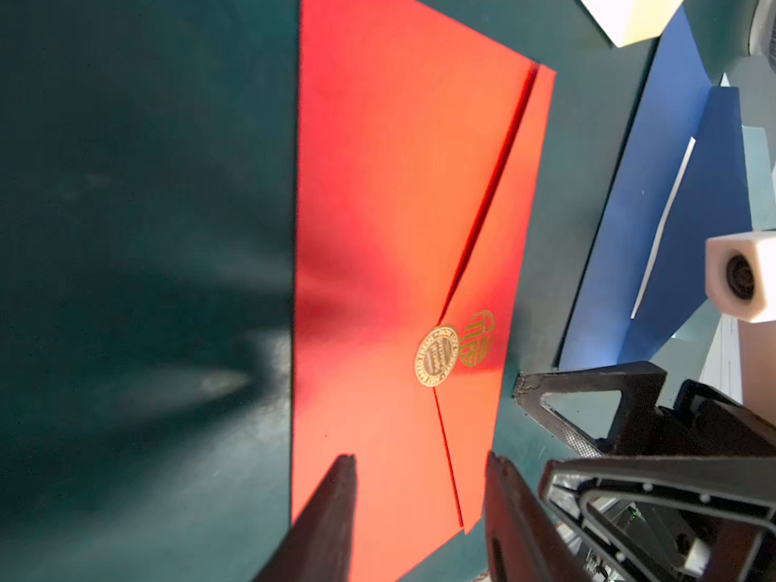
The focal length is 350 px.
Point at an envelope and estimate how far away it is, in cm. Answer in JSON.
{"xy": [425, 108], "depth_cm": 11.5}
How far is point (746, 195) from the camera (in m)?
0.25
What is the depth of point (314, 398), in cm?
11.4
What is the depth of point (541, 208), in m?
0.17
